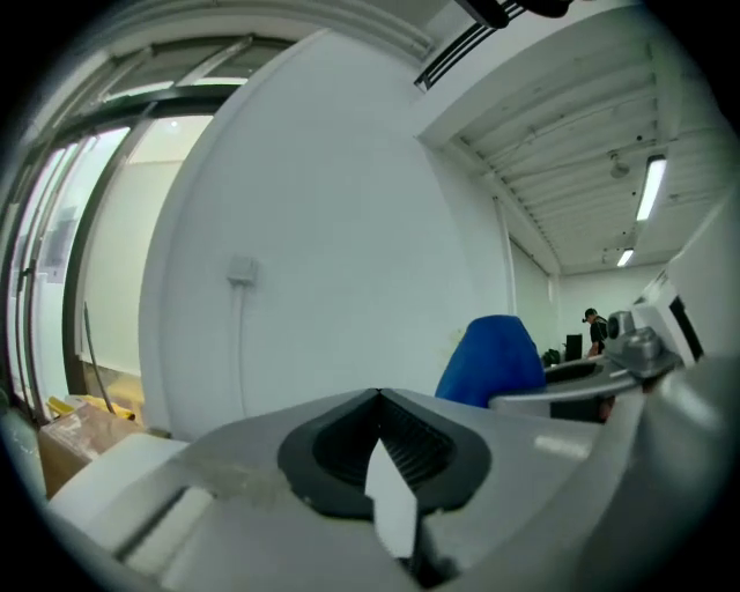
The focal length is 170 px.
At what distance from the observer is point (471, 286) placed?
1.032 metres

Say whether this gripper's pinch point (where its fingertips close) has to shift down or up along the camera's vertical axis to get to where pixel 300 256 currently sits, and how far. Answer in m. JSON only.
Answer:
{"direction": "up", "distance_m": 0.206}

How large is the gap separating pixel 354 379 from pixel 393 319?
0.290 meters

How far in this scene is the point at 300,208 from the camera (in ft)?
1.911

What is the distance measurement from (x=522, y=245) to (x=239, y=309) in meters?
3.229

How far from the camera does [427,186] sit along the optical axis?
3.055ft

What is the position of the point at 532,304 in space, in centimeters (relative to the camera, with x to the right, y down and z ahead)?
(244.9, 8.2, 217.2)

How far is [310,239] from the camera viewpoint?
0.596 m

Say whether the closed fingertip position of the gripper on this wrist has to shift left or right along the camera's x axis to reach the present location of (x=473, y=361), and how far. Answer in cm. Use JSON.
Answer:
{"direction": "right", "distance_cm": 6.9}

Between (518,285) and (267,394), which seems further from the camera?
(518,285)

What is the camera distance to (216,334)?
428 millimetres

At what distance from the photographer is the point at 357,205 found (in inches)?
27.49

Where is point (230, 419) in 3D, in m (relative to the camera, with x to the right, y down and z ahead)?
(-0.469, 0.391, 0.402)

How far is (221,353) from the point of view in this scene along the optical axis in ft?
1.402

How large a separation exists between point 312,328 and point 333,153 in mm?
786

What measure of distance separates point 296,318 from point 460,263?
0.956 meters

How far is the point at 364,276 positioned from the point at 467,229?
2.939 feet

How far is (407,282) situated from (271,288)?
55.6 cm

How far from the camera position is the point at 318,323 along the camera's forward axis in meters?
0.587

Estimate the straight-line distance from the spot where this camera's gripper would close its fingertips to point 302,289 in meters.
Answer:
0.536

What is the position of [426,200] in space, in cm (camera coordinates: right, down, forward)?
(29.5, -57.3, 90.9)

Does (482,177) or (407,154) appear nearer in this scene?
(407,154)

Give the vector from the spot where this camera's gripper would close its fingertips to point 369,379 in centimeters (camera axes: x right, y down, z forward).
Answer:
(-3.0, 26.4, 54.0)

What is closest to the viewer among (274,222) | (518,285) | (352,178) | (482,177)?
(274,222)

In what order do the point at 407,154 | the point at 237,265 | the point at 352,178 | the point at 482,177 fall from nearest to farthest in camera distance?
the point at 237,265 → the point at 352,178 → the point at 407,154 → the point at 482,177

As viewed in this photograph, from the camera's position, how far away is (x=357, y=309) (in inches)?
25.94

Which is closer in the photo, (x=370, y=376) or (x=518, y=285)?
(x=370, y=376)
